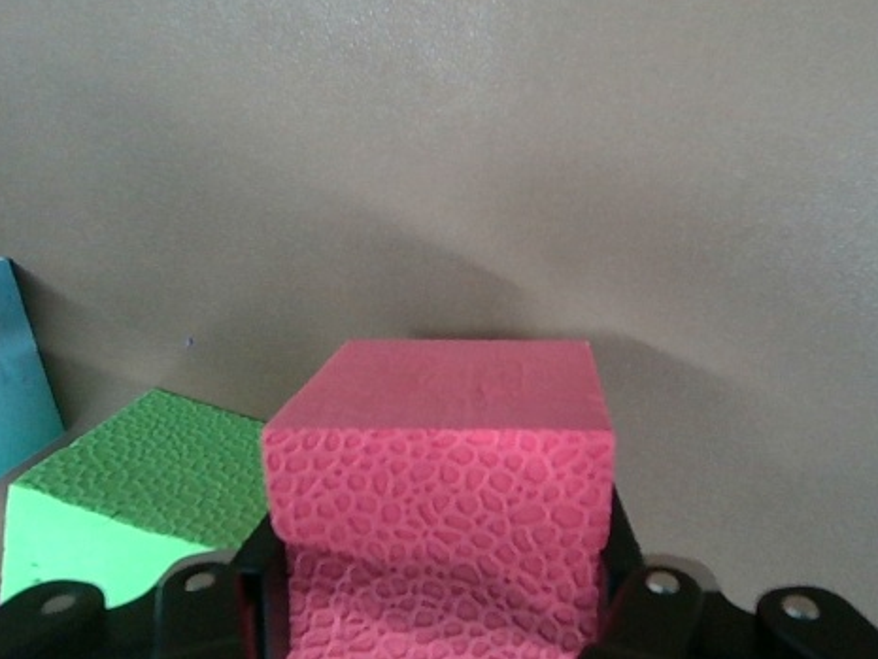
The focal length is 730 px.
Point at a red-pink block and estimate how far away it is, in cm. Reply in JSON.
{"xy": [439, 471], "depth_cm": 12.6}
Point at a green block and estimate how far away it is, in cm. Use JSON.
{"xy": [161, 486], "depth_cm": 18.5}
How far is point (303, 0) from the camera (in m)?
0.195
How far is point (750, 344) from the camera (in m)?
0.202
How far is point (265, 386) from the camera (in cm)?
22.2
